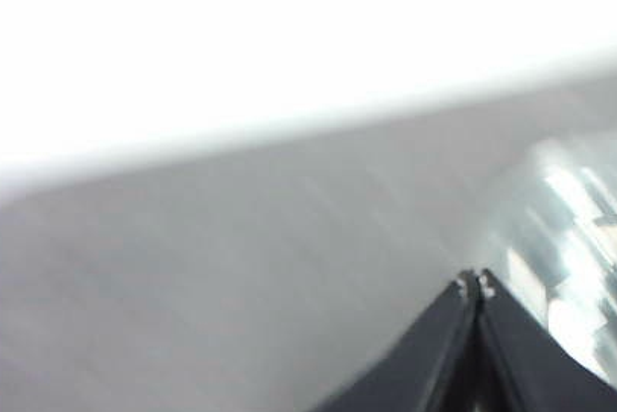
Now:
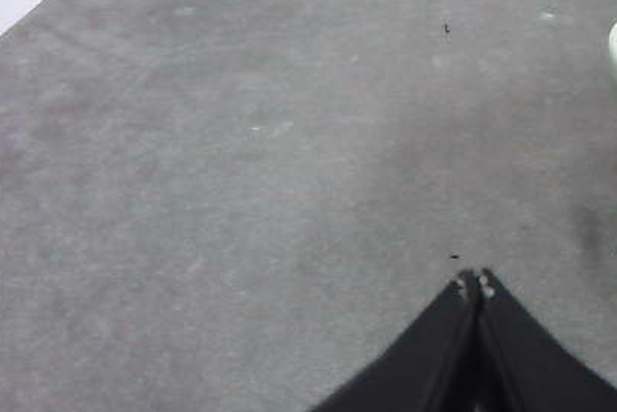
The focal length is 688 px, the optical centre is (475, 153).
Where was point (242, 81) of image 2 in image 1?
[136, 347]
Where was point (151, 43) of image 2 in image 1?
[43, 317]
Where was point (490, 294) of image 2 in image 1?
on the gripper
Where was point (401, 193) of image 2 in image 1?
out of view
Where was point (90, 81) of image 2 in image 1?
out of view
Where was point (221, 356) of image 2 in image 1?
out of view
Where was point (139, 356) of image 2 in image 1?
out of view
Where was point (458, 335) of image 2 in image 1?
on the gripper
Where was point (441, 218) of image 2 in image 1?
out of view
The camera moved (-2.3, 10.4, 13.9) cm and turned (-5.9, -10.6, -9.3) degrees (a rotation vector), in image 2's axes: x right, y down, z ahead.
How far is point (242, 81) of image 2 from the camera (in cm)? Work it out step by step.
Match in image 1: (136, 347)
Lens distortion: small
Corrected for the turn = (136, 347) rotated by (5.9, 10.6, 9.3) degrees = (268, 220)
Parallax in y = 220 - 81 = 139 px
Pixels from centre = 220 - 153 = 67 px
Depth = (focal length * move down - pixels from centre * move ahead) / parallax = (688 * 10.4 - 67 * 13.9) / 139 = (7155.2 - 931.3) / 139 = 6223.9 / 139 = 44.8 cm
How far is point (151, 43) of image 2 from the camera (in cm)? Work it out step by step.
Match in image 1: (43, 317)
Lens distortion: small
Corrected for the turn = (43, 317) rotated by (5.9, 10.6, 9.3) degrees = (195, 178)
Parallax in y = 178 - 43 = 135 px
Pixels from centre = 178 - 153 = 25 px
Depth = (focal length * move down - pixels from centre * move ahead) / parallax = (688 * 10.4 - 25 * 13.9) / 135 = (7155.2 - 347.5) / 135 = 6807.7 / 135 = 50.4 cm
